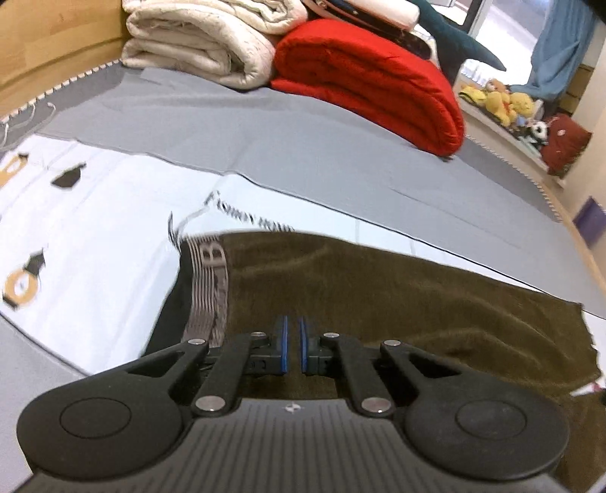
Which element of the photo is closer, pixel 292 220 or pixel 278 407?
pixel 278 407

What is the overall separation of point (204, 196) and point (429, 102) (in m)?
0.573

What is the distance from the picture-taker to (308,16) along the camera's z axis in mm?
575

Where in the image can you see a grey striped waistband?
(209, 289)

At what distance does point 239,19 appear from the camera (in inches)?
21.27

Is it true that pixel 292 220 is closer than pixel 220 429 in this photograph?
No

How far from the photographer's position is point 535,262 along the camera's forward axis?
21.43 inches

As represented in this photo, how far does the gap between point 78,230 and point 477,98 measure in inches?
67.90

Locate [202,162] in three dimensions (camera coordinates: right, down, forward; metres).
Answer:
(-0.149, -0.145, 0.415)

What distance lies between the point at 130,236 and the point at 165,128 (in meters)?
0.273

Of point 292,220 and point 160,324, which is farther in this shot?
point 292,220

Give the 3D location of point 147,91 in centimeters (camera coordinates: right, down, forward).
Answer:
(-37.2, -40.4, 54.7)

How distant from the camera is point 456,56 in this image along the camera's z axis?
2.013 feet

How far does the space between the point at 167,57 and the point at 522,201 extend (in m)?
1.297

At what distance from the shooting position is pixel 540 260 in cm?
56.3

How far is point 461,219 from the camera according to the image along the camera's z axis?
0.536m

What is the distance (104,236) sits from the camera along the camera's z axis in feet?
0.933

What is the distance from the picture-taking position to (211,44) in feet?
1.850

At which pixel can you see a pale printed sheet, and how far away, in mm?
(95, 224), 290 mm

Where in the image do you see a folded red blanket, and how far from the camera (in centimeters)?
(370, 80), 57.3 centimeters
